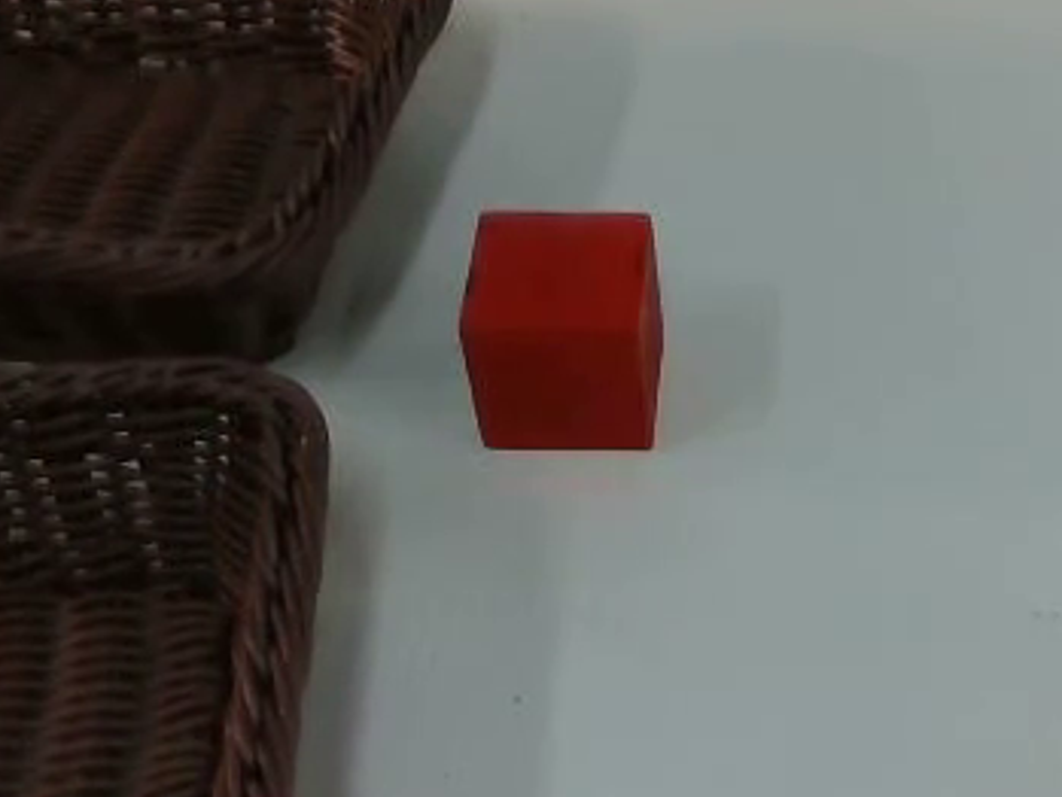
the red cube real width	6 centimetres
measured depth of the red cube	50 centimetres
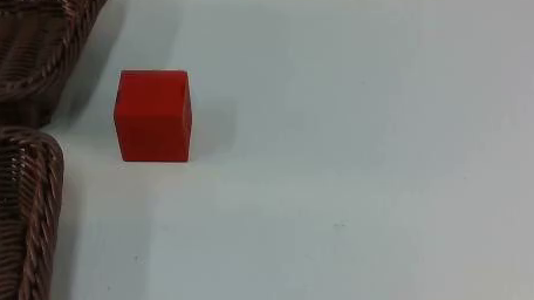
measured depth of the red cube	50 centimetres
